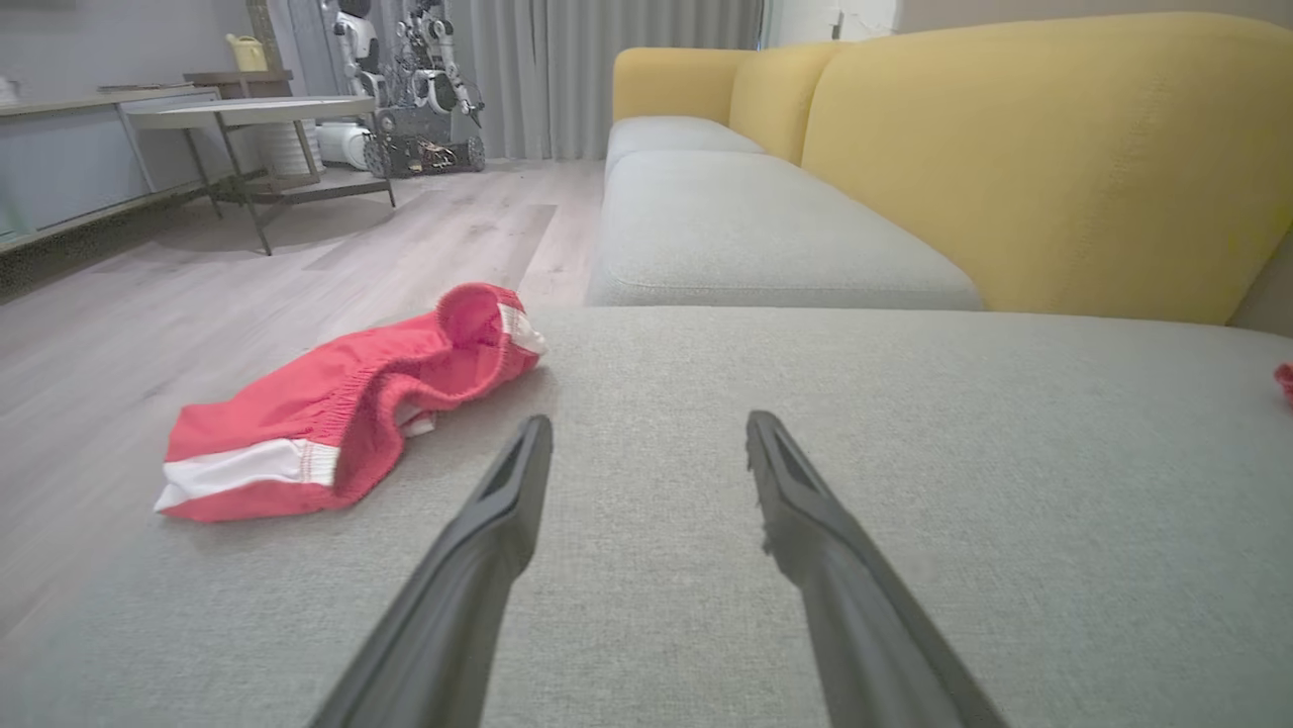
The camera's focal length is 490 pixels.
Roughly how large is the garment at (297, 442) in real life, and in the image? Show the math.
Actual size ≈ 23.9 cm
Endpoints: (155, 507), (538, 334)
Size in pixels = √((538 - 155)² + (507 - 334)²) = 420 px
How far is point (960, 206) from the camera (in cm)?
79.2
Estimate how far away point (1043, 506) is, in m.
0.26
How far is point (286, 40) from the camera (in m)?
2.95
